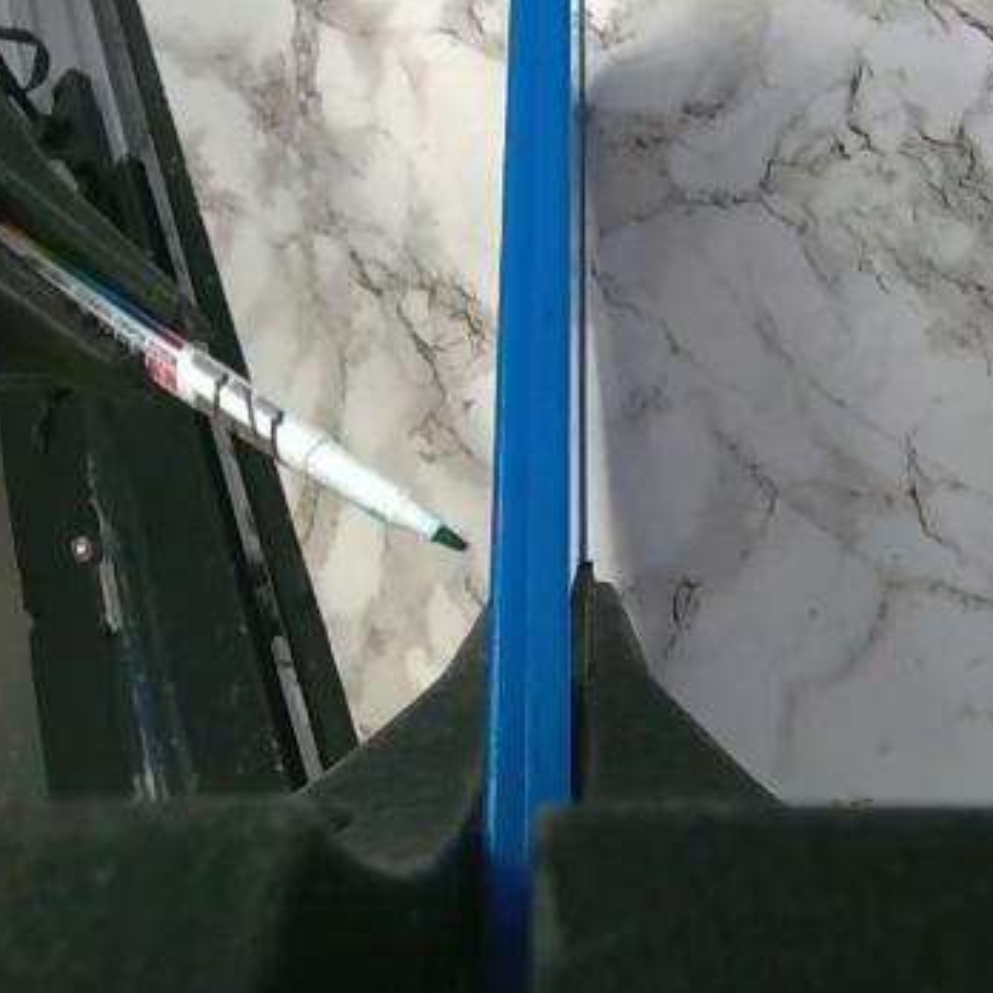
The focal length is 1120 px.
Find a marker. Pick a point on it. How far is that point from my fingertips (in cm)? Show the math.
Where the fingertips would meet: at (561, 608), depth: about 14.9 cm
Marker: at (184, 369), depth: about 22.3 cm
Ahead = object depth - fingertip depth = 22.3 - 14.9 = 7.4 cm
Right of the fingertips: about -7.8 cm
Down from the fingertips: about -3.8 cm
Distance = sqrt(ahead^2 + right^2 + down^2) = sqrt(7.4^2 + (-7.8)^2 + (-3.8)^2) = 11.4 cm
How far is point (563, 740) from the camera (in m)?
0.087
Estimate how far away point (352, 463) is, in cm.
21.7
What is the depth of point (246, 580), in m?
0.411
